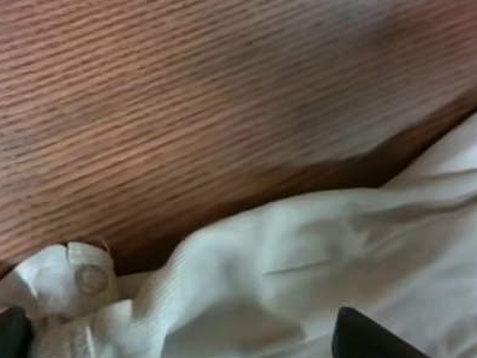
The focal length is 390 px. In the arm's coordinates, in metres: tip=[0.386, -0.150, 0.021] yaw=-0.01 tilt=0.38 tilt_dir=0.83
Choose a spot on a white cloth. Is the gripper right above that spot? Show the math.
White cloth: pixel (434, 251)
Spot straight below the gripper: (163, 289)
Offset right in the picture ≈ 0.107 m
Offset up in the picture ≈ 0.001 m
Picture right, in the arm's axes = (cos(yaw), sin(yaw)) = (cos(-0.01), sin(-0.01)) = (1.000, -0.010)
Picture up, in the arm's axes = (-sin(yaw), cos(yaw)) = (0.010, 1.000)
Move = offset right · picture right + offset up · picture up = 0.107 · (1.000, -0.010) + 0.001 · (0.010, 1.000) = (0.107, 0.000) m
New position = tip + move = (0.386, -0.150) + (0.107, 0.000) = (0.493, -0.150) m
Length of the move = √(0.107² + 0.000²) = 0.107 m
Lined up (within 0.02 m)? 0.107 ≥ 0.02, so no
